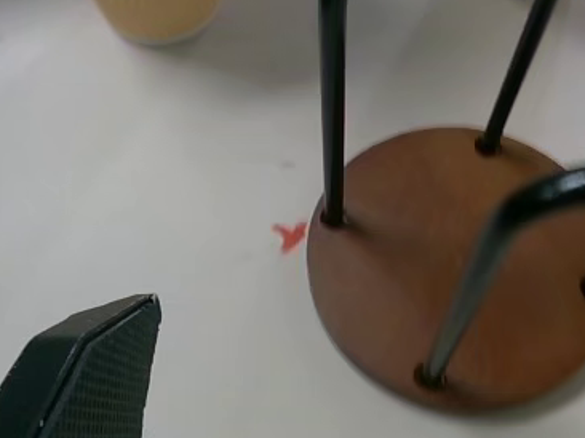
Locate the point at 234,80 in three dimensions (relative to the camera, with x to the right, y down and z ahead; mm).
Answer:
(-24, -57, 266)

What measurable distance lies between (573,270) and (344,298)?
78mm

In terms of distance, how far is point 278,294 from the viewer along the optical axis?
219 millimetres

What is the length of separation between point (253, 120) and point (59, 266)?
9.2 cm

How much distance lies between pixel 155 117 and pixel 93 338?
19.2cm

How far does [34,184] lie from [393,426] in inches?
6.37

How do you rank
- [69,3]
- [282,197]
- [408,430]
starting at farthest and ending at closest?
[69,3]
[282,197]
[408,430]

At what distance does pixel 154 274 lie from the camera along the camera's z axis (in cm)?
22.6

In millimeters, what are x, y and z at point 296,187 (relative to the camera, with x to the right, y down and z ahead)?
(2, -11, 239)

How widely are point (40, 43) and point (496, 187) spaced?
203 mm

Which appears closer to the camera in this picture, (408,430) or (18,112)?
(408,430)

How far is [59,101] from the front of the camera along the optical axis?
10.48 inches

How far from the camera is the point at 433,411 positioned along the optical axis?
0.20 meters

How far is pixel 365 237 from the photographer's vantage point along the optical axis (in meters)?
0.22

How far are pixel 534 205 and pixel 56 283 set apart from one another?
0.18 meters

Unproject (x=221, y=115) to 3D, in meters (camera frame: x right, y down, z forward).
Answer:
(-0.028, -0.041, 0.258)

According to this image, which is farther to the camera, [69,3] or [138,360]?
[69,3]

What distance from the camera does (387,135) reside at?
24.8 centimetres

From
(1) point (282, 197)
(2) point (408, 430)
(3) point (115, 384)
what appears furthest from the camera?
(1) point (282, 197)

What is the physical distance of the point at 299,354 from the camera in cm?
20.9

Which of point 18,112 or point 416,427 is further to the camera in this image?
point 18,112

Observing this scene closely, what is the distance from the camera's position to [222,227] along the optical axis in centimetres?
23.3

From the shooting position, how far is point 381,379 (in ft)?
0.65
